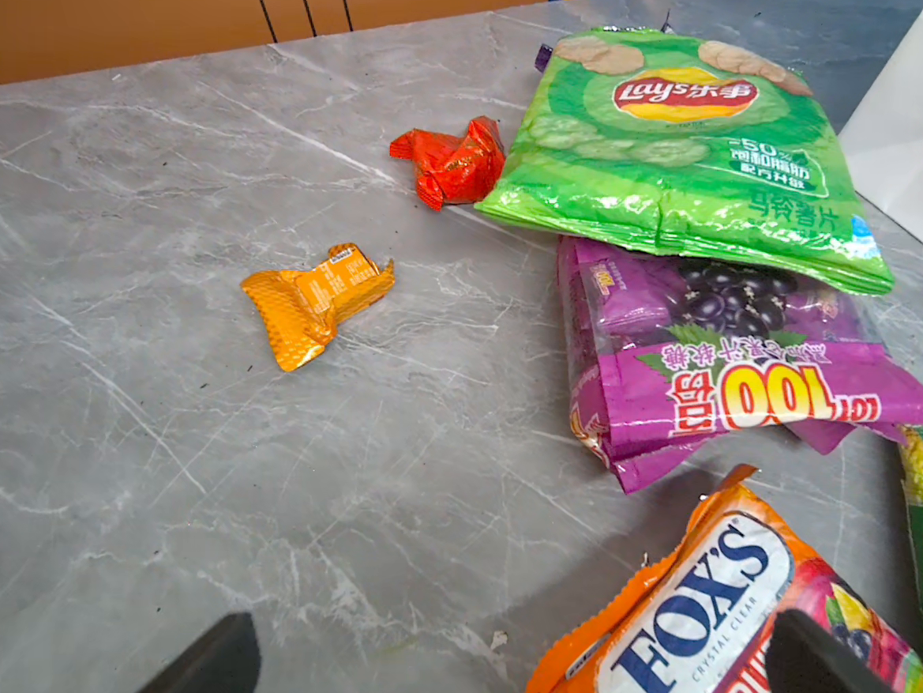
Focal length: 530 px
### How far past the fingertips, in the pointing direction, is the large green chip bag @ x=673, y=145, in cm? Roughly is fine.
Approximately 20 centimeters.

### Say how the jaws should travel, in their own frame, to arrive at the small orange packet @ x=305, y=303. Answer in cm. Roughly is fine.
12 centimeters left, then 3 centimeters down, then 23 centimeters forward.

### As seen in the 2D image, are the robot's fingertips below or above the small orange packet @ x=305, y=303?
Below.

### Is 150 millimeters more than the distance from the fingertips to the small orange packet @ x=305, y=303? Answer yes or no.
No.

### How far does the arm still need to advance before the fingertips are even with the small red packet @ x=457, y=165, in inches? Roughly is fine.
Approximately 12 inches.

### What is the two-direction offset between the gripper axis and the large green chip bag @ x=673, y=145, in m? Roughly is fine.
0.08 meters right, then 0.05 meters up.

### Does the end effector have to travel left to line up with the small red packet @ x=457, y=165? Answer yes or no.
Yes.

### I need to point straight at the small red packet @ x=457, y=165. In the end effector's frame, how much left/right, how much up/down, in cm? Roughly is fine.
3 centimeters left, then 3 centimeters up.

